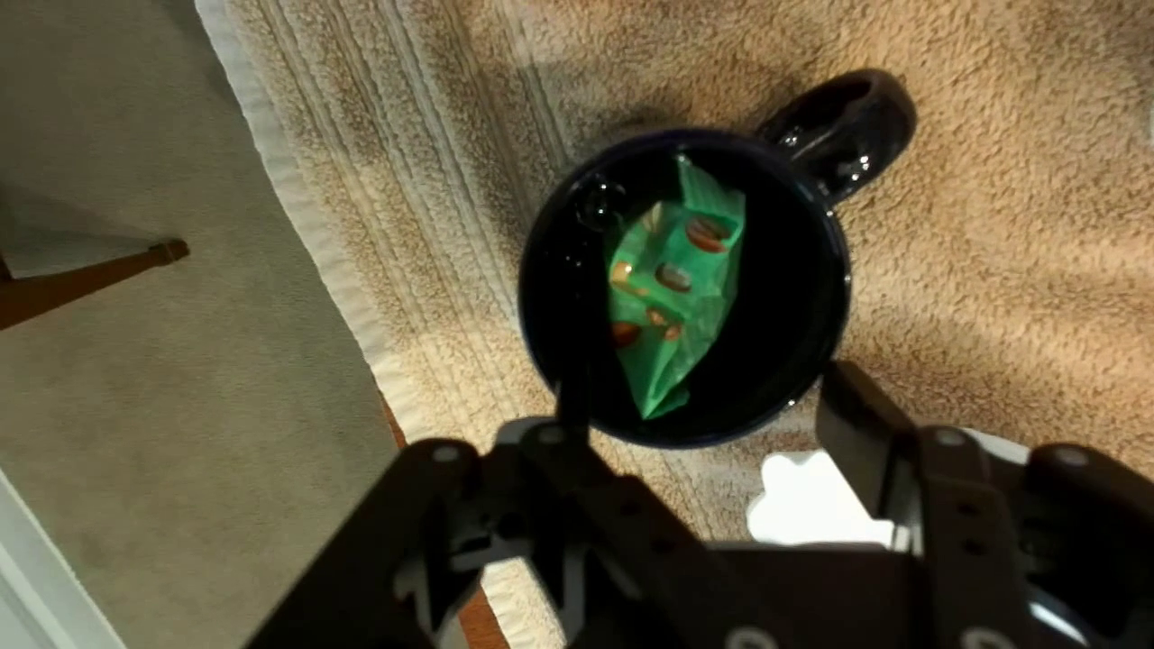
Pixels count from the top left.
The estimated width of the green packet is 3.7 cm.
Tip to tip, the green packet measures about 5.8 cm.
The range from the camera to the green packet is 17.4 cm.
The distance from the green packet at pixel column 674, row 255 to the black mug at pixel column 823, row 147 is 4.7 cm.
